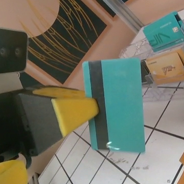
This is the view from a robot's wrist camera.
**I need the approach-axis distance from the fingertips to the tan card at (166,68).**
30.6 cm.

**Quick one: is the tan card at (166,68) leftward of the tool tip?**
No.

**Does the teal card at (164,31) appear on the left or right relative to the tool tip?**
Right.

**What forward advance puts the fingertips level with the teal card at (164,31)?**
33.2 cm.

